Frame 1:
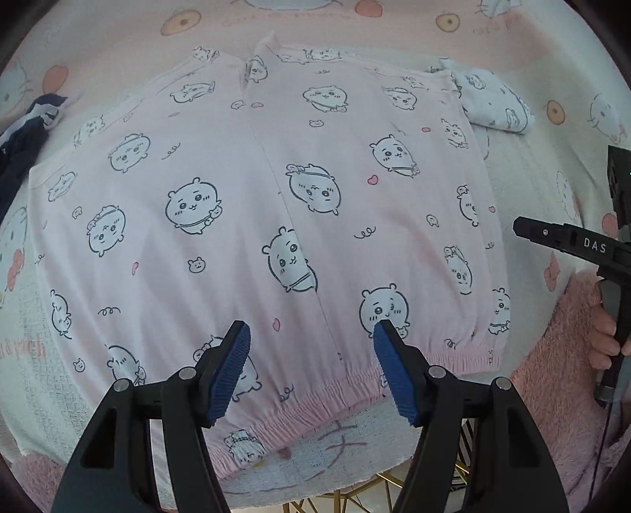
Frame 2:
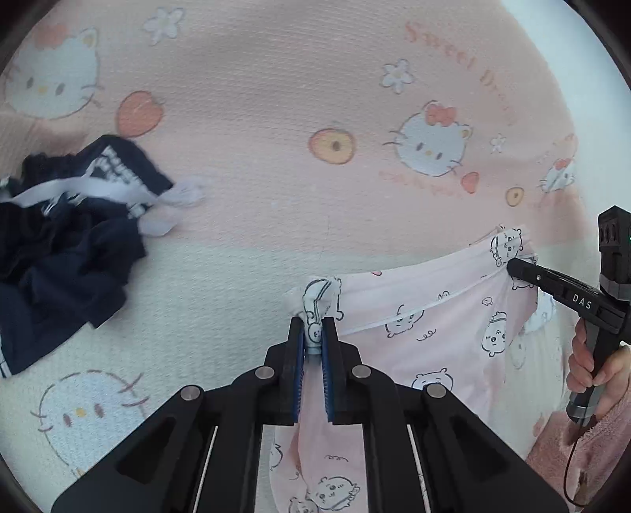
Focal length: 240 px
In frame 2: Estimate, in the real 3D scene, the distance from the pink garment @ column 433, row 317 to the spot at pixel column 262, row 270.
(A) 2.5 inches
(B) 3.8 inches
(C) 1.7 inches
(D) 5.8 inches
D
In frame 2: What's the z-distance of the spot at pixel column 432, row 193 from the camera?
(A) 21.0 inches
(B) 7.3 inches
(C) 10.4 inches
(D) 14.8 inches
D
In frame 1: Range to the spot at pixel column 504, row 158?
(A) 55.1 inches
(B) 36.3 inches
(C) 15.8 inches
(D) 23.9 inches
C
